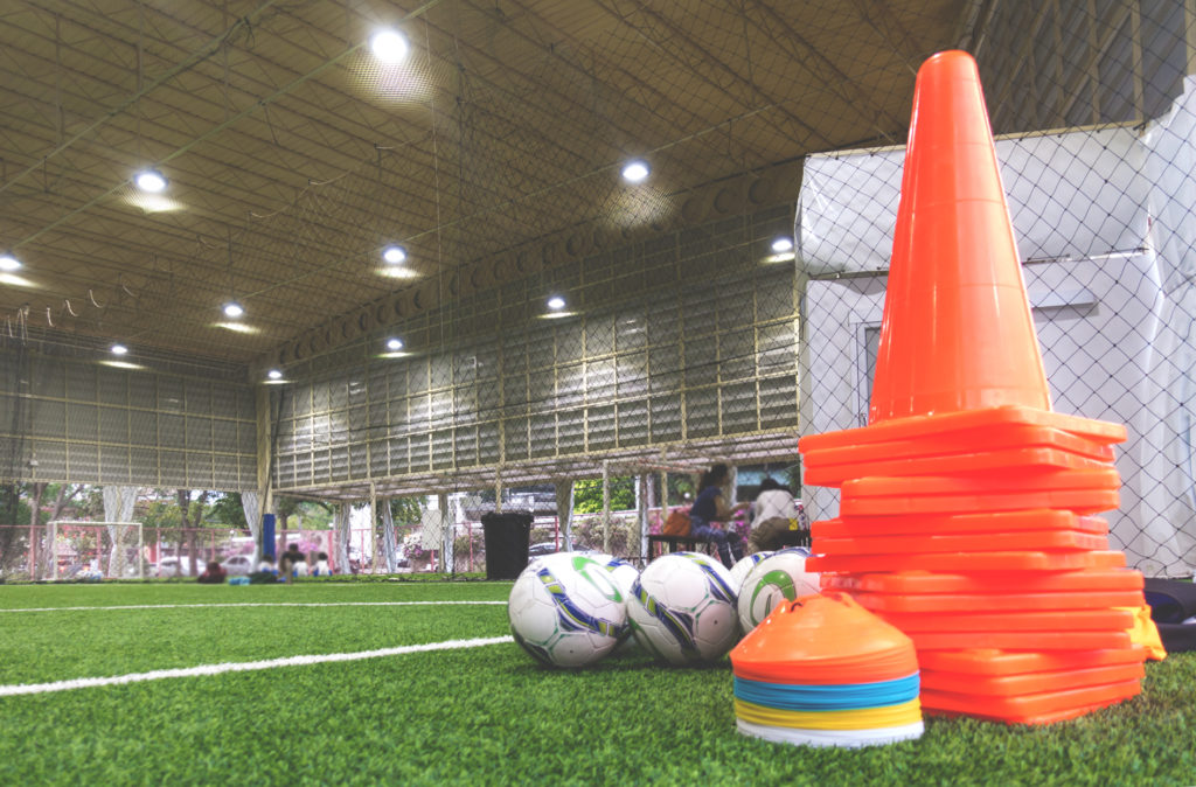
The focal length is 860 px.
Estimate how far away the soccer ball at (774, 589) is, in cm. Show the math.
Endpoints: (740, 622), (819, 576)
Actual size ≈ 31.1 cm
Size in pixels = √((819 − 740)² + (622 − 576)²) = 91 px
Depth = focal length × actual size ÷ size in pixels = 860 × 31.1 ÷ 91 = 293.9 cm
